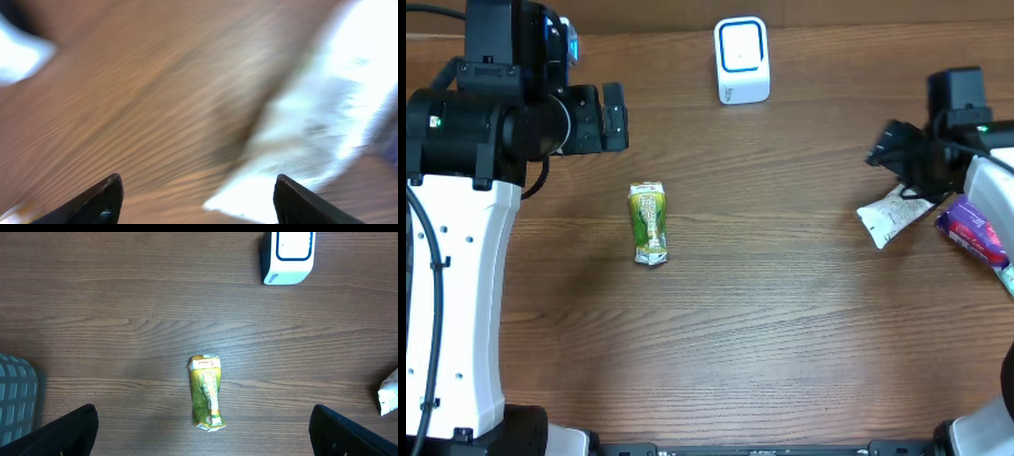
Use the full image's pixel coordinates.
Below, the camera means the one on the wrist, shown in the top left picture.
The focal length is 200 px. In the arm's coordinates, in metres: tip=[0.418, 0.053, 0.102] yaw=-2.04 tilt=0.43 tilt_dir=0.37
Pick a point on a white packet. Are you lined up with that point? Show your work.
White packet: pixel (311, 124)
Going straight down, the gripper lands at: (233, 130)
Gap right in the picture: about 0.067 m
Gap up in the picture: about 0.012 m
Picture right, in the arm's axes = (cos(yaw), sin(yaw)) = (cos(-2.04), sin(-2.04)) = (-0.452, -0.892)
Picture up, in the arm's axes = (-sin(yaw), cos(yaw)) = (0.892, -0.452)
Move = gap right * picture right + gap up * picture up = 0.067 * (-0.452, -0.892) + 0.012 * (0.892, -0.452) = (-0.020, -0.065) m
Goal = tip + move = (0.418, 0.053) + (-0.020, -0.065) = (0.398, -0.012) m
Length of the move = sqrt((-0.020)^2 + (-0.065)^2) = 0.068 m
Lined up (within 0.02 m)? 0.068 >= 0.02, so no
